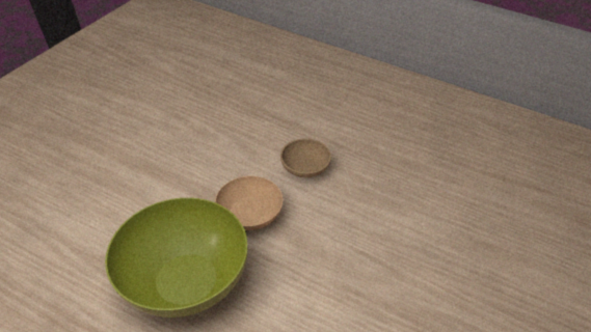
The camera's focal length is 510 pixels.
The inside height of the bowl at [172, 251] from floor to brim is 7 cm.
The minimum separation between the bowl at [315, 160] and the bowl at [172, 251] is 16 cm.
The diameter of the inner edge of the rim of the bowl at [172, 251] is 17 cm.
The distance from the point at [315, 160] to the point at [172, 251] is 29 cm.
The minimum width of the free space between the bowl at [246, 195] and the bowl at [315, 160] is 4 cm.
